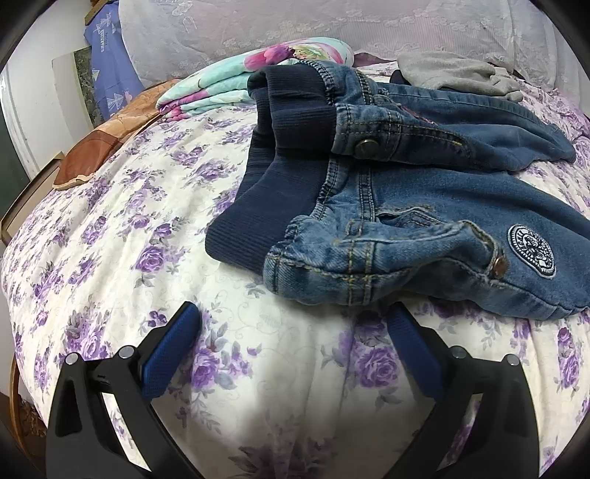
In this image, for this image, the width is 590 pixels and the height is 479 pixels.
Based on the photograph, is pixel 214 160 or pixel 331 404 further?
pixel 214 160

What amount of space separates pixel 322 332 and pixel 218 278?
0.060 m

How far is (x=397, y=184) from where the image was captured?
5.39 inches

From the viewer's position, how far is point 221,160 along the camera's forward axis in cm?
22.0

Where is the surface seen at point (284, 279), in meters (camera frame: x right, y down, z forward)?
(-0.003, 0.014, 0.087)

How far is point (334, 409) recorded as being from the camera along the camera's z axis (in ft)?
0.237

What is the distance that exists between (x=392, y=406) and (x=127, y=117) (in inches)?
28.61

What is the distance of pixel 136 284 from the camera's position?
0.117m

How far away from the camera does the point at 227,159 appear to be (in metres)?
0.219

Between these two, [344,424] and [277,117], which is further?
[277,117]

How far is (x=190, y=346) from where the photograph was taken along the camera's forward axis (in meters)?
0.088

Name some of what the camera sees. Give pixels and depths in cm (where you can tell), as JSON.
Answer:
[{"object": "floral bedspread", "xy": [121, 258], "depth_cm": 14.0}, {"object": "grey cloth", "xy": [457, 74]}]

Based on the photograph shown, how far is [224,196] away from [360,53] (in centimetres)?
75.0

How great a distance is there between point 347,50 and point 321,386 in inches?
29.36

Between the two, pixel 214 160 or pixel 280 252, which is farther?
pixel 214 160

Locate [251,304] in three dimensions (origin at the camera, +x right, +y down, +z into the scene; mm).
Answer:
(-20, 29, 102)

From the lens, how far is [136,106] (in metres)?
0.486

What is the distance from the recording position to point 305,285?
3.38 inches
